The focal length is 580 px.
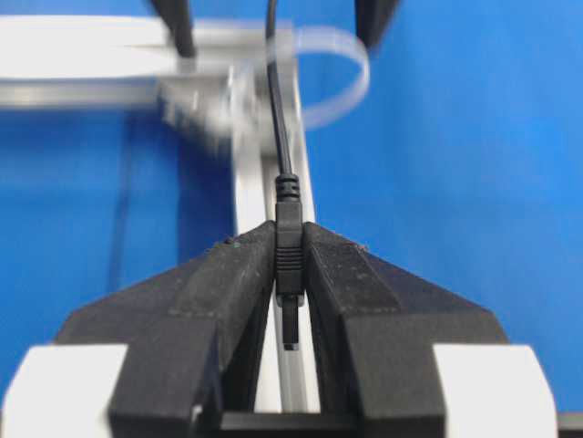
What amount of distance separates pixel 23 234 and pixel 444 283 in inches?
6.80

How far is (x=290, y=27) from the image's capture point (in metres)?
0.296

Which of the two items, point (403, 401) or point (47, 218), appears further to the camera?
point (47, 218)

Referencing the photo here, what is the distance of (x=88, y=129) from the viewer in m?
0.259

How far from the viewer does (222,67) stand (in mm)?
249

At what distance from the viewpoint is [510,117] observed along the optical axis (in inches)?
11.48

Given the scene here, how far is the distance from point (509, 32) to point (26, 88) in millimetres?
252

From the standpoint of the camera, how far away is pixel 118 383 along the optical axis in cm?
6.4

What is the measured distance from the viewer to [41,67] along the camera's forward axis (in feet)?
0.776

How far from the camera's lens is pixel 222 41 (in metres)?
0.256

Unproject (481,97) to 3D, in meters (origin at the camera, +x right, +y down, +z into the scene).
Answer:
(0.102, -0.060, 0.296)

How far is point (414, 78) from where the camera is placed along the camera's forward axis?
0.296 meters

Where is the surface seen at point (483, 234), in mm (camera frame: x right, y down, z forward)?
(90, 8, 257)

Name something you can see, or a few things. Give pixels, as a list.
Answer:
- thin black wire [279,110]

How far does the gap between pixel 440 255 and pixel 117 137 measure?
151mm

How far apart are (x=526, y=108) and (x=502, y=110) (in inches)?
0.55

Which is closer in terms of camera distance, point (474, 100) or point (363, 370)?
point (363, 370)

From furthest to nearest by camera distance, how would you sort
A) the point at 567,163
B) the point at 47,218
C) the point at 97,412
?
the point at 567,163, the point at 47,218, the point at 97,412
